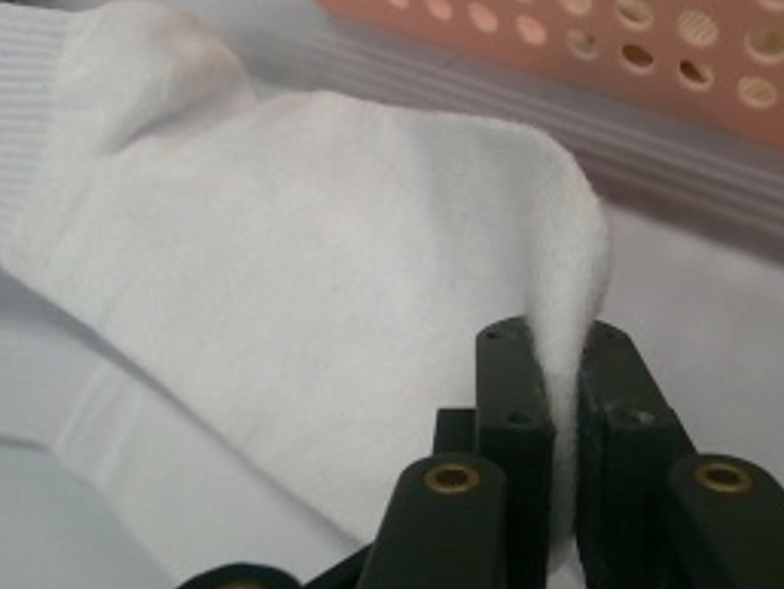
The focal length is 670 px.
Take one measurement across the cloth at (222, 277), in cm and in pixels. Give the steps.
Actual size ≈ 13.1 cm
Edges: (213, 539), (231, 55)
Apparent size = √((231 − 213)² + (539 − 55)²) = 484 px
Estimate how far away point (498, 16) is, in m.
0.176
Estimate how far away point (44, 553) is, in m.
0.183
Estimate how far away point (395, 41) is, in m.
0.213
